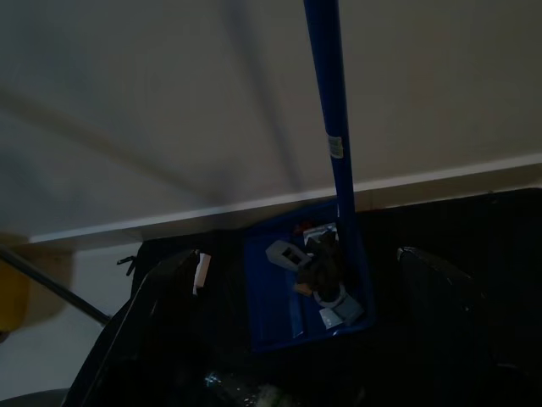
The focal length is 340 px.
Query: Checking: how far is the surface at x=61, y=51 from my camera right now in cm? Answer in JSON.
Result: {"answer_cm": 38.3}
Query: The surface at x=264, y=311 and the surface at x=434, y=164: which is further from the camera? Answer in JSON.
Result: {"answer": "surface at x=264, y=311"}
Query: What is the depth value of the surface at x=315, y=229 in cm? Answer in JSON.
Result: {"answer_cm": 71.2}
